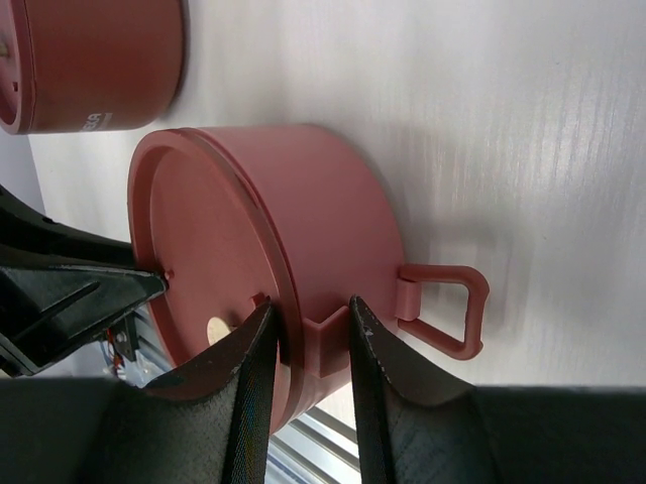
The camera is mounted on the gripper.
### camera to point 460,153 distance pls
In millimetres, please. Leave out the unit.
153

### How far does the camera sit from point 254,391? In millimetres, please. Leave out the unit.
76

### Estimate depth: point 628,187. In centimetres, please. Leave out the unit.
11.9

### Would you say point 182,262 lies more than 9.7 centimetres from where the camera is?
yes

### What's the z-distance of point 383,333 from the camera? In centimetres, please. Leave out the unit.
10.4

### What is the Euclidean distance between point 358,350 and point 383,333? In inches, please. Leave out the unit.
0.4

